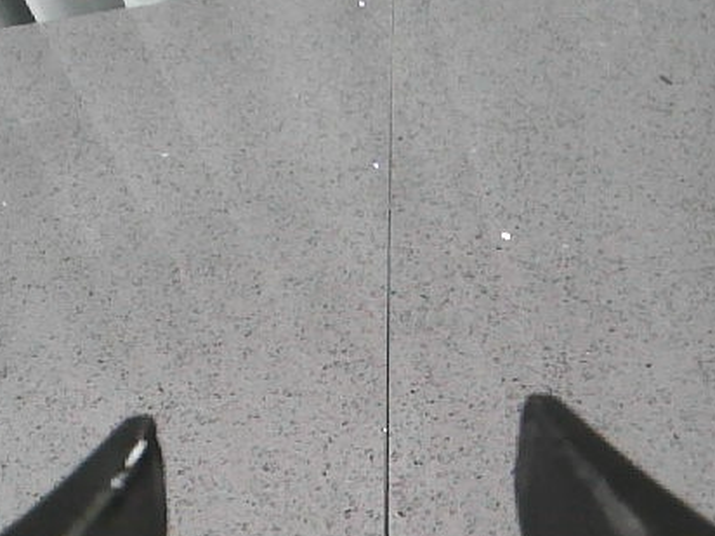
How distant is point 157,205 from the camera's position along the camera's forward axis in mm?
534

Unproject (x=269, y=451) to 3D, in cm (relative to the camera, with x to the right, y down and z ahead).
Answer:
(-4.1, 8.6, 40.3)

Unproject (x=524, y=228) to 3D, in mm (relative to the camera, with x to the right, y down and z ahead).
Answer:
(90, -22, 465)

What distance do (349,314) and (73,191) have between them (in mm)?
227

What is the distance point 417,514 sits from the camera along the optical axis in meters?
0.370

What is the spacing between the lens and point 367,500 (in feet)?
1.243

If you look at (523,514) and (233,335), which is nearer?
(523,514)

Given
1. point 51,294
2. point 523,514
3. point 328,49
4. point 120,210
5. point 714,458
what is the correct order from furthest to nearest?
point 328,49 > point 120,210 > point 51,294 > point 714,458 > point 523,514

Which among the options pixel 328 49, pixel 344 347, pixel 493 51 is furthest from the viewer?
pixel 328 49

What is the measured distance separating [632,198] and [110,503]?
41.8cm

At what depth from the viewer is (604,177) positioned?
0.478 metres

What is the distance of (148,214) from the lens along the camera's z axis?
53.1 cm

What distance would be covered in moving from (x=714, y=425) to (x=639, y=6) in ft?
1.039

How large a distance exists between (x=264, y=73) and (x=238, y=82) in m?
0.020

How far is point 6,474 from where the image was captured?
1.385 feet

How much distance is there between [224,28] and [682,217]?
0.376 meters

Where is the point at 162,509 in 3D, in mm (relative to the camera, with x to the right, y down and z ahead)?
(-25, 30, 109)

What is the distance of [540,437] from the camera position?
102 millimetres

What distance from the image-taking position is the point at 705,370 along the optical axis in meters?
0.390

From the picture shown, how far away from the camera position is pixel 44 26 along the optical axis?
711 mm

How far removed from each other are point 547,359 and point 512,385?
0.071ft

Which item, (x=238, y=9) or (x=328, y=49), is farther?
(x=238, y=9)
